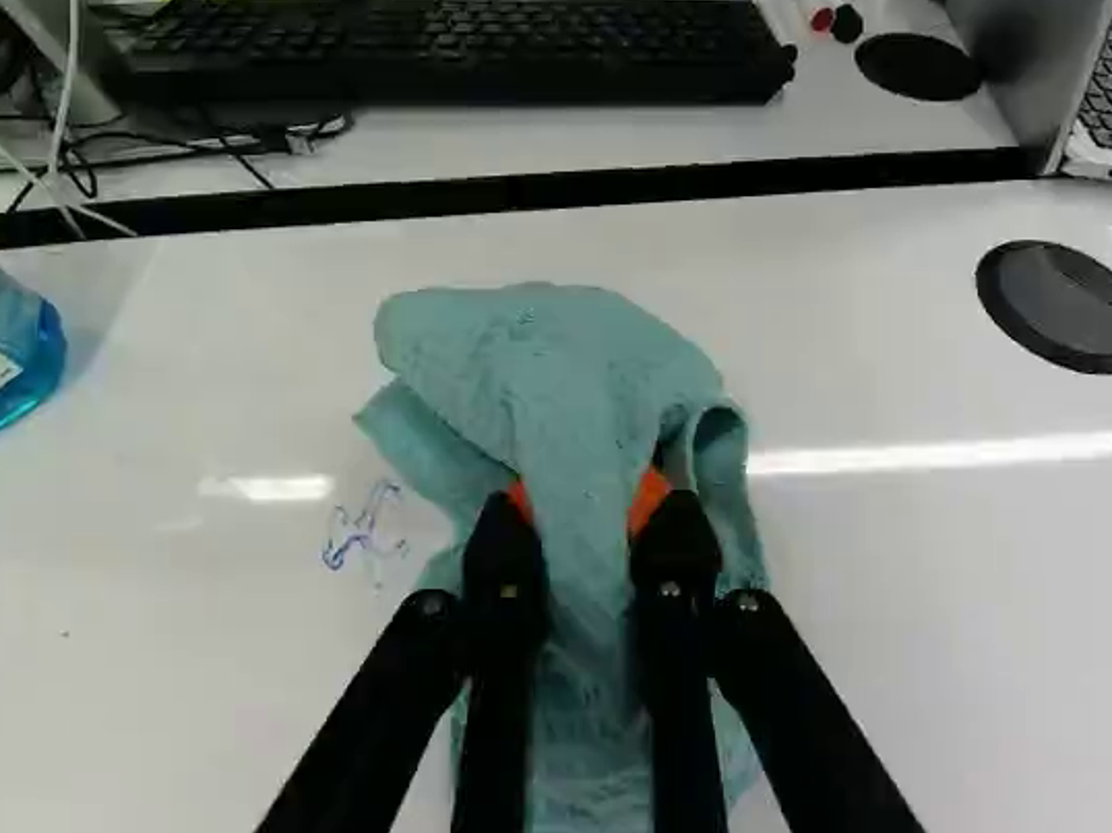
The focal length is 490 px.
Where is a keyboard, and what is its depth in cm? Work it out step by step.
Pixel: (362, 48)
Edges: (124, 52), (794, 49)
Span in pixels = √((794 - 124)² + (52 - 49)²) = 670 px
Real span ≈ 45.4 cm
Distance = focal length · real span / span in pixels = 490 · 45.4 / 670 = 33.2 cm
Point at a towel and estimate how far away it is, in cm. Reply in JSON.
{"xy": [550, 385], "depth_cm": 12.7}
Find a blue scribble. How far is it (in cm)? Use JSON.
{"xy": [356, 530], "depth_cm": 20.8}
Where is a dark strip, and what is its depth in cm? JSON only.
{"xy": [521, 193], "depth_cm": 31.0}
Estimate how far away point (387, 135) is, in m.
0.328
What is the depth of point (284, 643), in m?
0.187
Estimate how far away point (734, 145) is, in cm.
32.2
